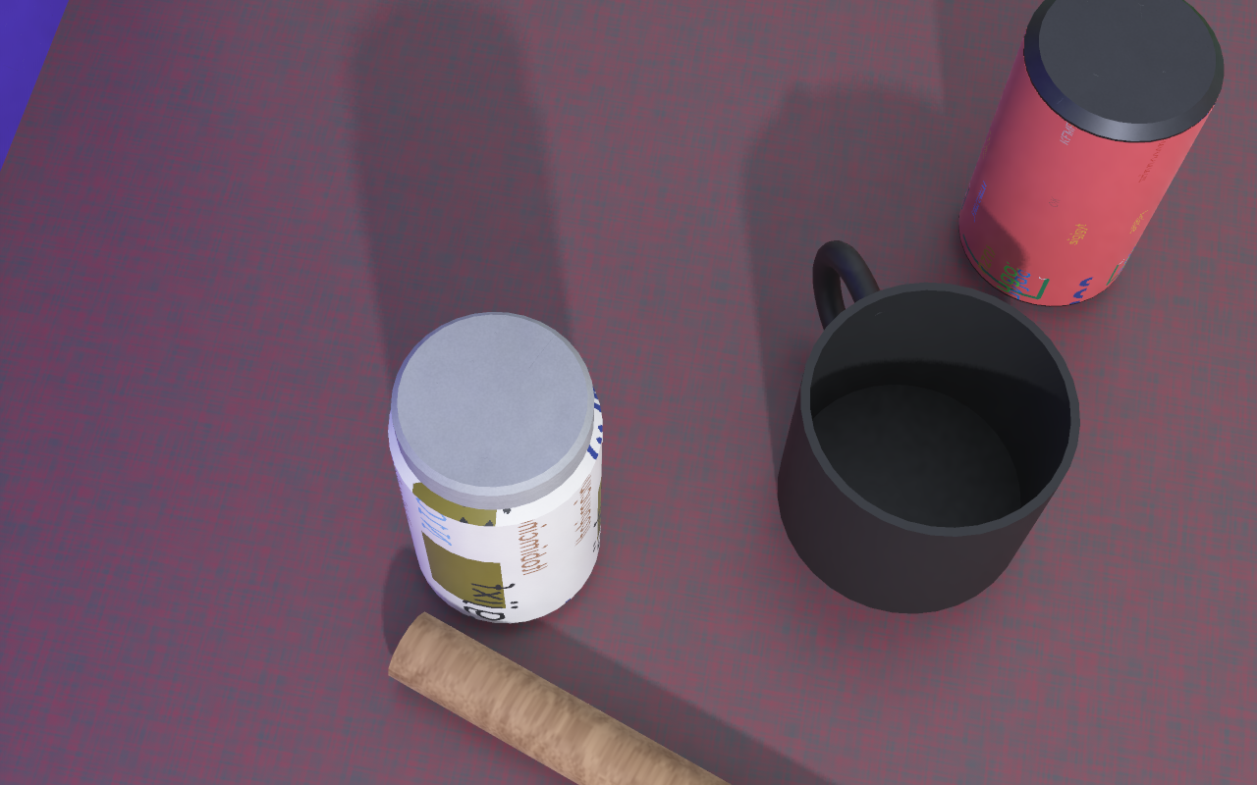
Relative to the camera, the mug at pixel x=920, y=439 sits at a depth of 65 cm.
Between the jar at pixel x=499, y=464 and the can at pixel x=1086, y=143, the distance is 22 cm.
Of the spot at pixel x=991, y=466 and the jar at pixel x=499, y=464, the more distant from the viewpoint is the spot at pixel x=991, y=466.
